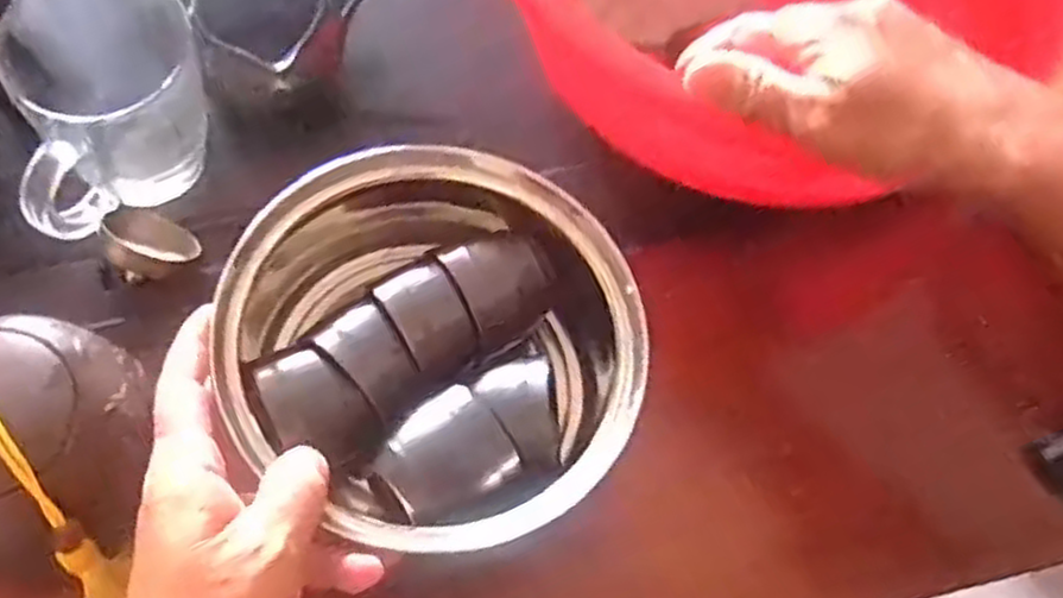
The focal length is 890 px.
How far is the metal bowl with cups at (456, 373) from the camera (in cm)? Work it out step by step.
Opposite edges: (212, 350), (649, 350)
Real size ≈ 18.2 cm
Apparent size = 649 - 212 = 437 px
Depth = focal length * real size / apparent size = 890 * 18.2 / 437 = 37.1 cm
